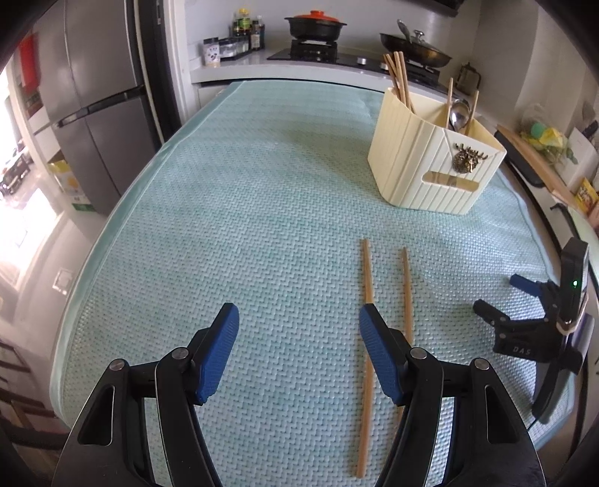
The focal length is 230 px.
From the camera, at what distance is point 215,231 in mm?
245

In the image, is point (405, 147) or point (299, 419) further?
point (405, 147)

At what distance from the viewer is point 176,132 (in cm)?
38.7

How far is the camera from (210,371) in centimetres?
7.4

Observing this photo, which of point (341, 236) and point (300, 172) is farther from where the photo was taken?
point (300, 172)

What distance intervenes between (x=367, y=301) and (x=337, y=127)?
13.51 inches

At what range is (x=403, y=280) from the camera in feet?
0.728

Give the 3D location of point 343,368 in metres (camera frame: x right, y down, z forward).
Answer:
(0.038, 0.099, 0.171)

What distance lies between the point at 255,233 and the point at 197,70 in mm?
728

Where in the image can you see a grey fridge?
[93,93]

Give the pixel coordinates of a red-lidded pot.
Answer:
[316, 24]

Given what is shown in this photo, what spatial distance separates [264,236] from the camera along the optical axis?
24.6 centimetres

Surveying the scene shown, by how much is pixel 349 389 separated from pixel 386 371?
10.9 centimetres

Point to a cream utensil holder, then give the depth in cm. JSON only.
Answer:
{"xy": [430, 160], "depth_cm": 21.4}

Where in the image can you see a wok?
(416, 51)

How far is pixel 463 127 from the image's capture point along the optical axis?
0.252 metres

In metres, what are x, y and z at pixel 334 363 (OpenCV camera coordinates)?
(0.031, 0.095, 0.173)

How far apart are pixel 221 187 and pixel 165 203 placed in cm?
8.1

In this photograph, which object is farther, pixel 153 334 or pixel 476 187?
pixel 476 187

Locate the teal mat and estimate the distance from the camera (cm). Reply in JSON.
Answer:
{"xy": [243, 209], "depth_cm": 26.8}

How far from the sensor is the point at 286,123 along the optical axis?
399 millimetres

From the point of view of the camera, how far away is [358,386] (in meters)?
0.161
